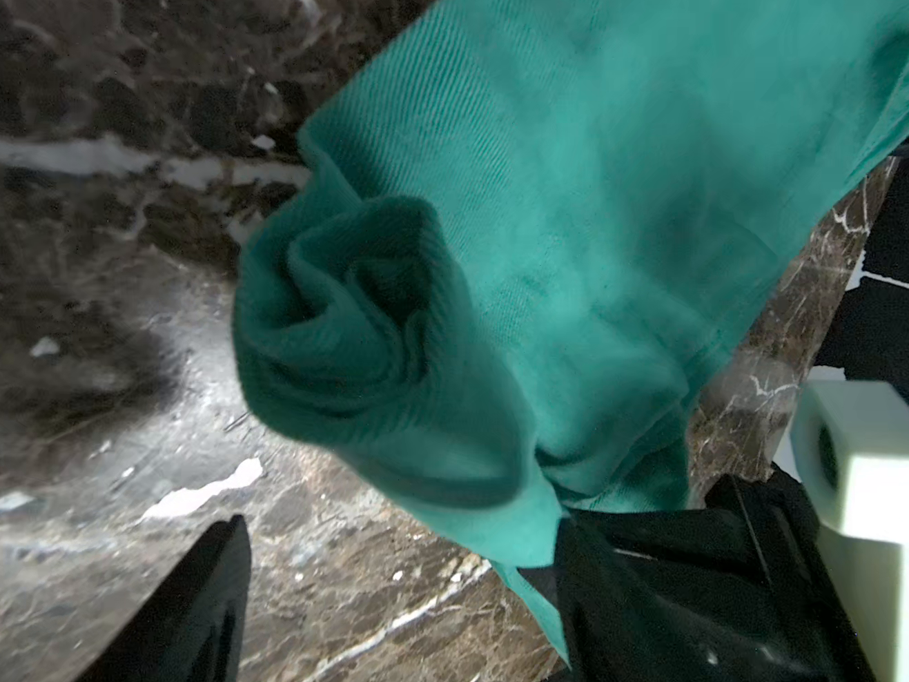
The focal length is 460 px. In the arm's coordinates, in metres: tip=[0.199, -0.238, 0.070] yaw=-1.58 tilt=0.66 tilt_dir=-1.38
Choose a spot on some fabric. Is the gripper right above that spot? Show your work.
Fabric: pixel (582, 163)
Spot straight below the gripper: (299, 412)
Gap right in the picture ≈ 0.091 m
Gap up in the picture ≈ 0.063 m
Picture right, in the arm's axes = (cos(yaw), sin(yaw)) = (cos(-1.58), sin(-1.58)) = (-0.009, -1.000)
Picture up, in the arm's axes = (-sin(yaw), cos(yaw)) = (1.000, -0.009)
Move = gap right · picture right + gap up · picture up = 0.091 · (-0.009, -1.000) + 0.063 · (1.000, -0.009) = (0.062, -0.092) m
Target = tip + move = (0.199, -0.238) + (0.062, -0.092) = (0.261, -0.330) m
Length of the move = √(0.062² + (-0.092)²) = 0.111 m
Lined up (within 0.02 m)? 0.111 ≥ 0.02, so no
